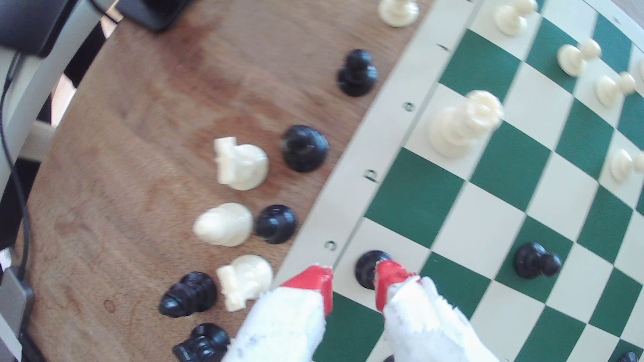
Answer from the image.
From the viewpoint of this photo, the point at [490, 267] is 18.9 cm away.
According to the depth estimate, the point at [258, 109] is 20.3 cm from the camera.
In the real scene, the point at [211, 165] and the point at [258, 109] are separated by 3.6 cm, point to point.
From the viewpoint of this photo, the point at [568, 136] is 19.0 cm away.
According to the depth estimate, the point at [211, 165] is 20.3 cm from the camera.
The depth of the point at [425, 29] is 19.9 cm.
